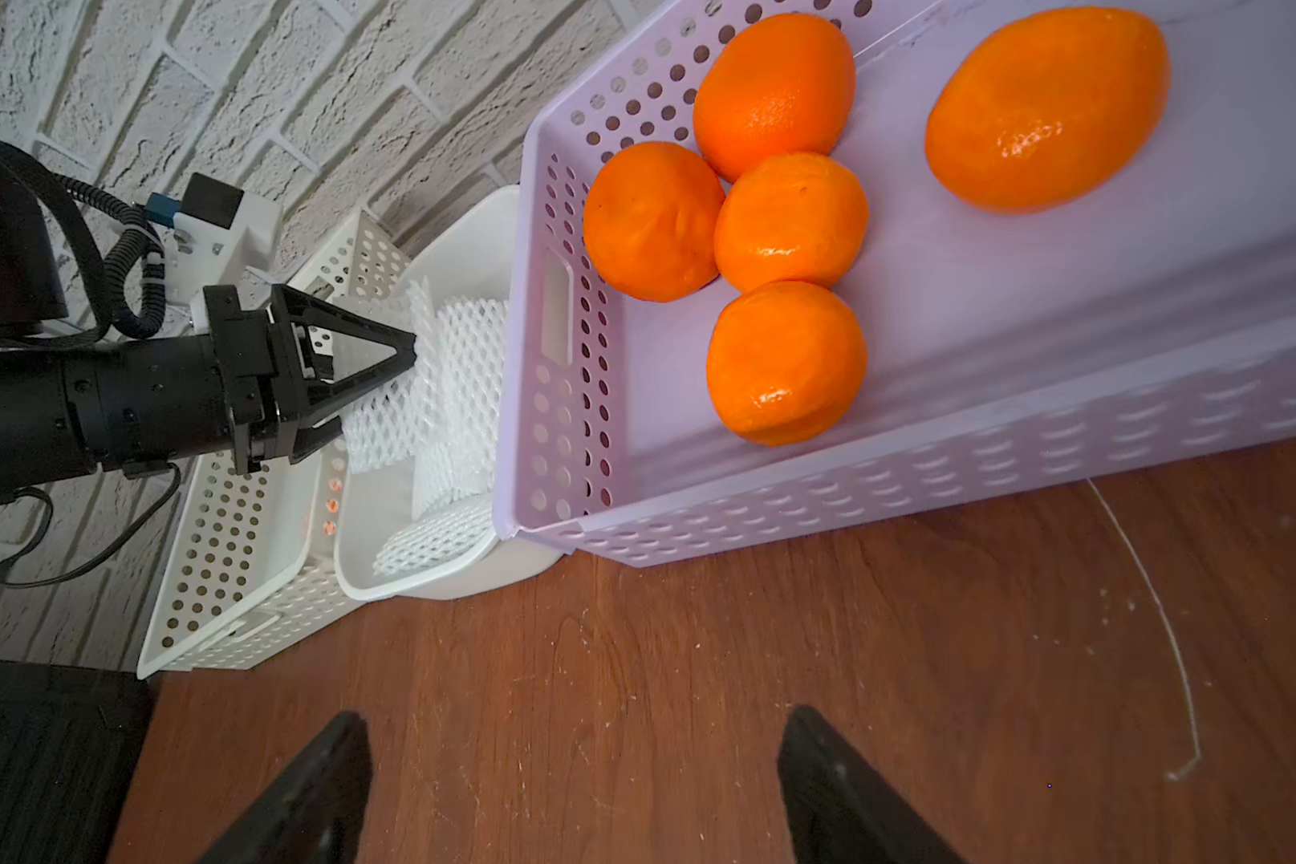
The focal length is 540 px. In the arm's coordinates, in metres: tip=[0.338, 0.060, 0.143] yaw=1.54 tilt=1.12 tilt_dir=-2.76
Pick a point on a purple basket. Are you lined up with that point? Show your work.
Purple basket: at (1145, 326)
Where the gripper would land if it went straight down: (828, 751)
Gap right in the image ~ 0.122 m
Gap up in the image ~ 0.110 m
Image right, in the arm's axes = (cos(yaw), sin(yaw)) = (cos(1.54), sin(1.54)) = (0.031, 1.000)
Image up, in the arm's axes = (-sin(yaw), cos(yaw)) = (-1.000, 0.031)
Move = gap right * image right + gap up * image up = 0.122 * (0.031, 1.000) + 0.110 * (-1.000, 0.031) = (-0.106, 0.125) m
Goal = tip + move = (0.338, 0.060) + (-0.106, 0.125) = (0.232, 0.185) m
Length of the move = sqrt((-0.106)**2 + 0.125**2) = 0.164 m
Lined up (within 0.02 m)? 0.164 >= 0.02, so no
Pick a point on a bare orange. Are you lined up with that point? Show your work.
Bare orange: at (787, 363)
Where the gripper would land if it went straight down: (828, 751)
Gap right in the image ~ 0.024 m (as if seen from straight overhead; perspective puts the point's pixel left of the landing spot)
Gap up in the image ~ 0.117 m
Image right, in the arm's axes = (cos(yaw), sin(yaw)) = (cos(1.54), sin(1.54)) = (0.031, 1.000)
Image up, in the arm's axes = (-sin(yaw), cos(yaw)) = (-1.000, 0.031)
Move = gap right * image right + gap up * image up = 0.024 * (0.031, 1.000) + 0.117 * (-1.000, 0.031) = (-0.116, 0.028) m
Goal = tip + move = (0.338, 0.060) + (-0.116, 0.028) = (0.222, 0.088) m
Length of the move = sqrt((-0.116)**2 + 0.028**2) = 0.119 m
Lined up (within 0.02 m)? 0.119 >= 0.02, so no
